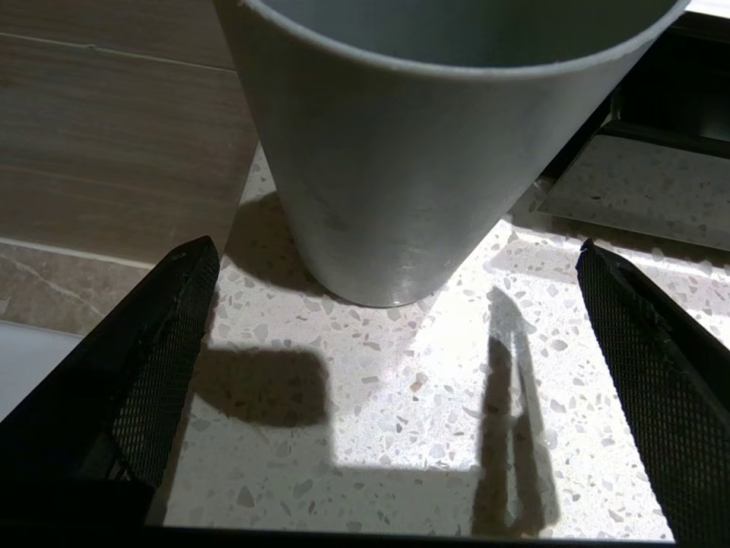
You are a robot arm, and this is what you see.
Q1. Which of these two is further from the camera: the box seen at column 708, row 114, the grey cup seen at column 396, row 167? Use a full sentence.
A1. For the box seen at column 708, row 114 versus the grey cup seen at column 396, row 167, the deeper object is the box.

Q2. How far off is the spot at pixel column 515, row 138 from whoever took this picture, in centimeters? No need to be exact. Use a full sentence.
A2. The spot at pixel column 515, row 138 lies at roughly 7 cm from the camera.

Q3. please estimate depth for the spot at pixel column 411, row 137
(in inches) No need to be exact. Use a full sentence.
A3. The depth of the spot at pixel column 411, row 137 is 3 in.

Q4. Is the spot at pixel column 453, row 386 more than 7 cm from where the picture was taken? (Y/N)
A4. Y

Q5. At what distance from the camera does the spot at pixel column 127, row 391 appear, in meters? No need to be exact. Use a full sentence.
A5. The camera sees the spot at pixel column 127, row 391 at a depth of 0.07 m.

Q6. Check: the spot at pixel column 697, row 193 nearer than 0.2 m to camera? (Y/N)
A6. Y

